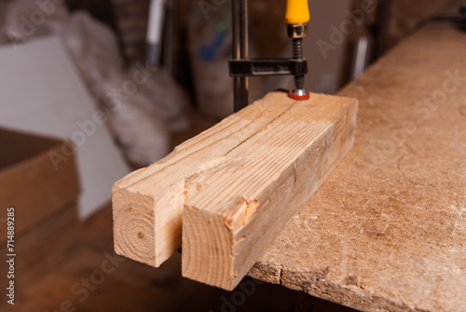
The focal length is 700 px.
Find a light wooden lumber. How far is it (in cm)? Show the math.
Pixel: (225, 152)
Edge pixels: (115, 229), (355, 100)
Apparent size = sqrt((355 - 115)^2 + (229 - 100)^2) = 272 px
True size: about 23.0 cm
Distance = focal length * true size / apparent size = 700 * 23.0 / 272 = 59.2 cm
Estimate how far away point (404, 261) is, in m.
0.58
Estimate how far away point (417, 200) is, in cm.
66.6
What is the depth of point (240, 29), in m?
0.74
